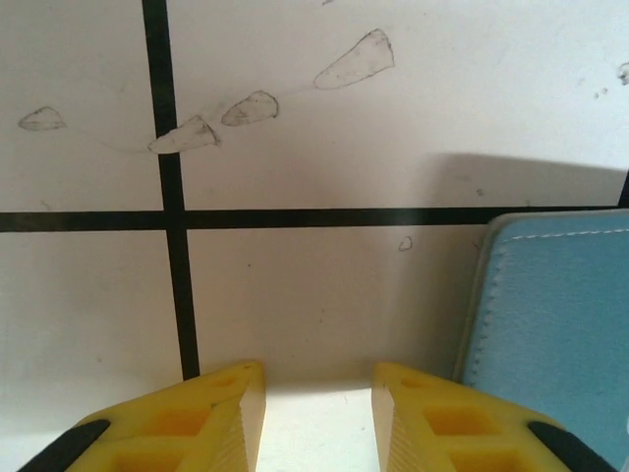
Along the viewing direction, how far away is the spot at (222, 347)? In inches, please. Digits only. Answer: 3.5
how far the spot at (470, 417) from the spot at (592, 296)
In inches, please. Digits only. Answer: 1.7
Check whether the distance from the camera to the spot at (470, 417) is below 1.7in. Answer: no
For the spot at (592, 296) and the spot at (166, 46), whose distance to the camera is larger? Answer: spot at (592, 296)
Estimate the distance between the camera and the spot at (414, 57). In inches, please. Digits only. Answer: 2.8
